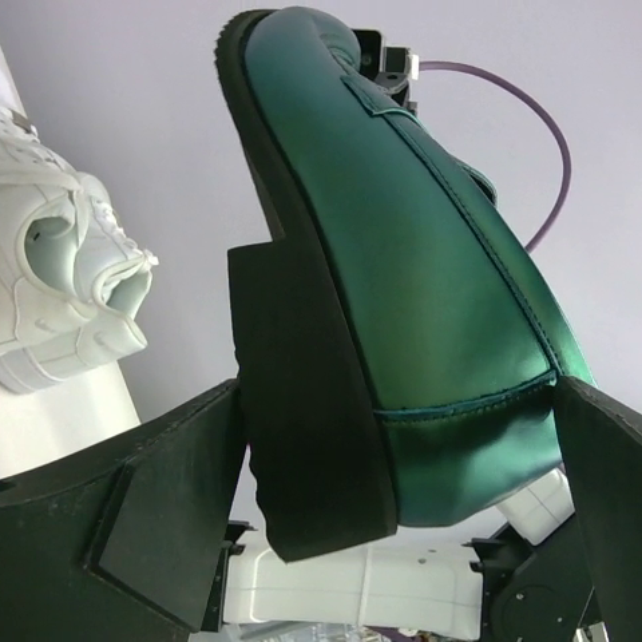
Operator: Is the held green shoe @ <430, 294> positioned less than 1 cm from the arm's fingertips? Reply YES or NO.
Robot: NO
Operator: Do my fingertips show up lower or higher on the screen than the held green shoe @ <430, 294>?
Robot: lower
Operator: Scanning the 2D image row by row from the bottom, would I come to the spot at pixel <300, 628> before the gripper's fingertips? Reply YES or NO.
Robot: YES
